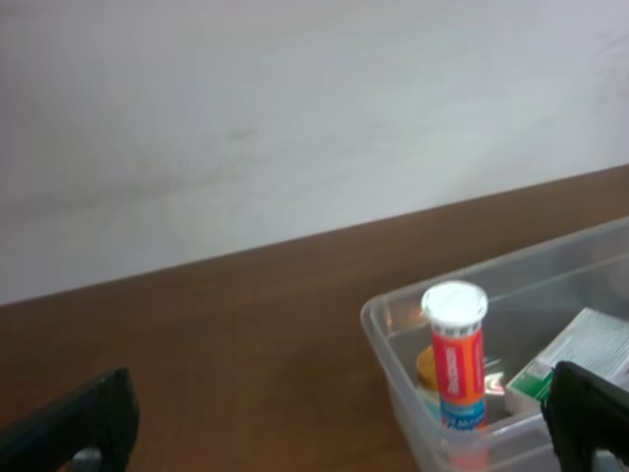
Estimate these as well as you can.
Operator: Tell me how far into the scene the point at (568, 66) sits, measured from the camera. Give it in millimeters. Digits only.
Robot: 585
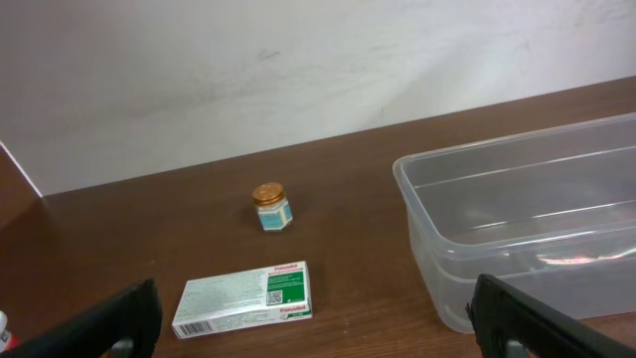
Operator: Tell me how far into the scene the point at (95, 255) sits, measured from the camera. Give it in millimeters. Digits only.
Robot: 441
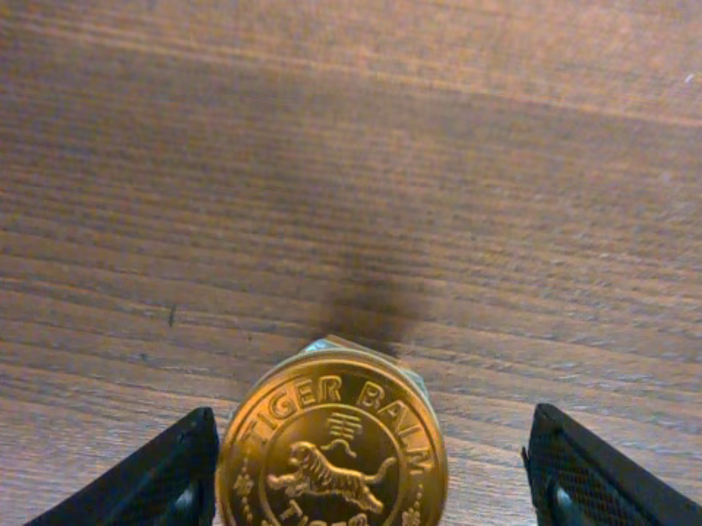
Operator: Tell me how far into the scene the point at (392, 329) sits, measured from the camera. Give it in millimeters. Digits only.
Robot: 133
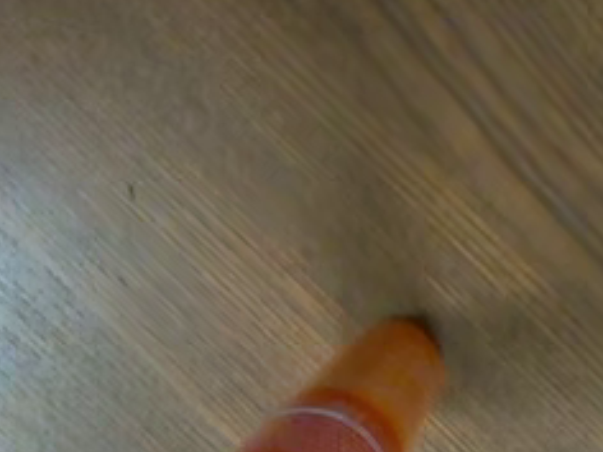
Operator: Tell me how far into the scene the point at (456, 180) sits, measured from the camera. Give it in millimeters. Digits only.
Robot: 218
